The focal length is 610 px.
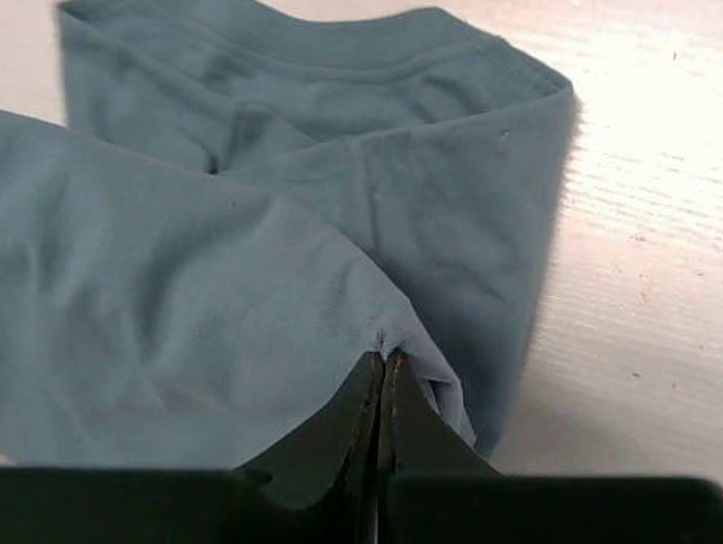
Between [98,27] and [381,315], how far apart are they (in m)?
0.257

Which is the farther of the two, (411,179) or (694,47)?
(411,179)

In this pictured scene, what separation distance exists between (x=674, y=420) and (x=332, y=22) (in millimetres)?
219

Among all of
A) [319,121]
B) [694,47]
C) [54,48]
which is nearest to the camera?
[694,47]

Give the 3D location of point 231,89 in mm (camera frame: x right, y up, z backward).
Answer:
(-61, 86, -296)

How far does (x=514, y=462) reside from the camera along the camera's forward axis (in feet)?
0.803

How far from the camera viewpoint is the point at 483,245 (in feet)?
0.804

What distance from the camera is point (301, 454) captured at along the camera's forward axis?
0.084 meters

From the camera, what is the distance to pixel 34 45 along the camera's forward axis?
0.355 meters

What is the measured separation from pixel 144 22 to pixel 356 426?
0.948ft

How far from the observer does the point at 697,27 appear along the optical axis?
21.1 cm

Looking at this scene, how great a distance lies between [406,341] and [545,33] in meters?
0.149

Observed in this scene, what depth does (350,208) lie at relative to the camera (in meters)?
0.267

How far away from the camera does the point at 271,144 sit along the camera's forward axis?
0.942ft

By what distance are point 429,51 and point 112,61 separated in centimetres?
17.3

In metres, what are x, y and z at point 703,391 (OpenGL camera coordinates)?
(0.127, -0.044, -0.213)

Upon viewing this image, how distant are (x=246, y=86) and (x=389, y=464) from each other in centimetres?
24.6

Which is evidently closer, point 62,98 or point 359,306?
point 359,306

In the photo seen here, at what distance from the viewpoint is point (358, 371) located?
128 mm

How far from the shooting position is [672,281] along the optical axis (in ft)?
0.711

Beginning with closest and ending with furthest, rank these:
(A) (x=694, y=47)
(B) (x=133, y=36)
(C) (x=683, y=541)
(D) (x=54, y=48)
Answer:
(C) (x=683, y=541)
(A) (x=694, y=47)
(B) (x=133, y=36)
(D) (x=54, y=48)

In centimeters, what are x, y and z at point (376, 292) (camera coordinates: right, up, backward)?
(0.5, -0.6, -17.5)

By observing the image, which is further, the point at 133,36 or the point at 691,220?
the point at 133,36
